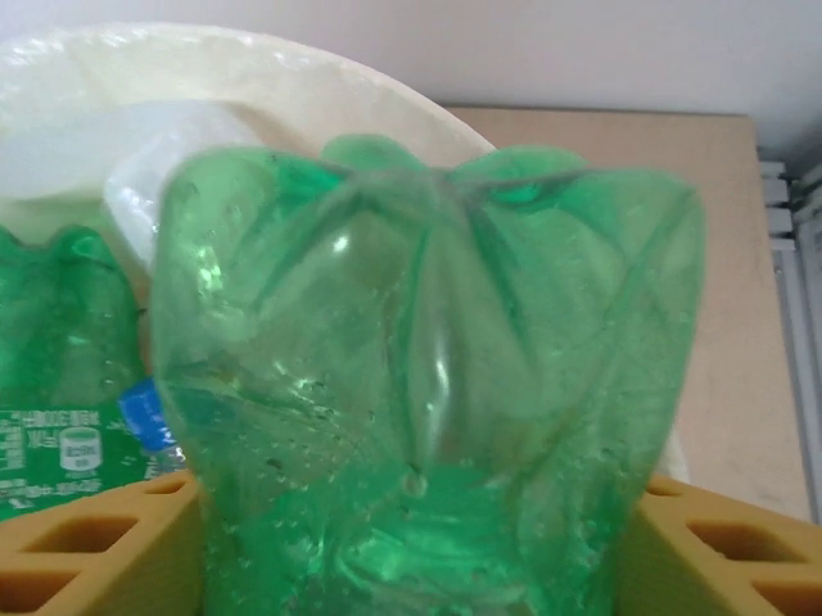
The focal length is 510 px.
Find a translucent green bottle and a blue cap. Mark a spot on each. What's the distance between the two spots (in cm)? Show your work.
Translucent green bottle: at (69, 353), depth ≈ 16.4 cm
Blue cap: at (141, 407), depth ≈ 14.6 cm
Difference in the image plane ≈ 3.6 cm
Depth difference = 16.4 - 14.6 = 1.8 cm
Distance = √(difference in the image plane² + depth difference²) = √(3.6² + 1.8²) = 4.0 cm
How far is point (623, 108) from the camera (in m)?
0.474
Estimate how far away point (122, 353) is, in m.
0.176
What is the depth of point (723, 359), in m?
0.404
